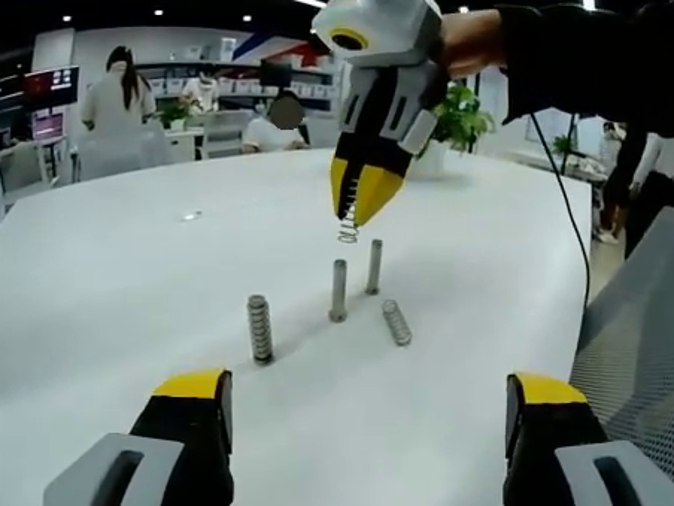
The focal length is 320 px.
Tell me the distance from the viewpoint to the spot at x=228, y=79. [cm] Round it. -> 472cm.
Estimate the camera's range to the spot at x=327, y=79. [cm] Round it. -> 593cm.
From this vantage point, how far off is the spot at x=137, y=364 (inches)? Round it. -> 8in.
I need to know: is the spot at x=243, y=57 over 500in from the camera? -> No.
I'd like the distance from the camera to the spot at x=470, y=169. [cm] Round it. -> 124cm.
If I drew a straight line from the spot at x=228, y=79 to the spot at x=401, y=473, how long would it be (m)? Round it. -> 5.88m.
